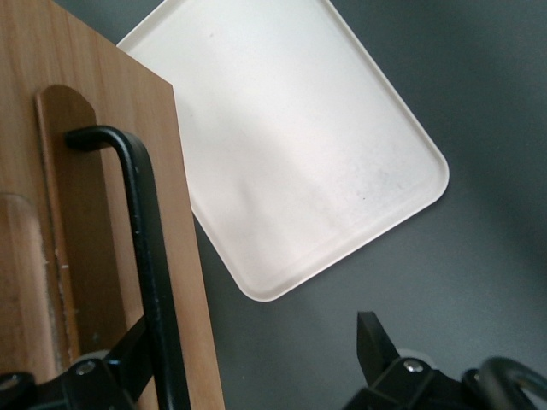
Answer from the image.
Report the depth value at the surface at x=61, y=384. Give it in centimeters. Approximately 9.3 cm.
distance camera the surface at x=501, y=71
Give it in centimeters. About 33.4 cm from the camera.
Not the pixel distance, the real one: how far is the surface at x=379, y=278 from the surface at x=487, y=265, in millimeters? Looks like 110 mm.
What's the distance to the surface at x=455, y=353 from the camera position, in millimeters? About 350 mm from the camera.
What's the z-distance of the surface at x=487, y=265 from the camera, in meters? 0.341 m from the camera.
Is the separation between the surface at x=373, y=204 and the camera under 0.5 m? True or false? true
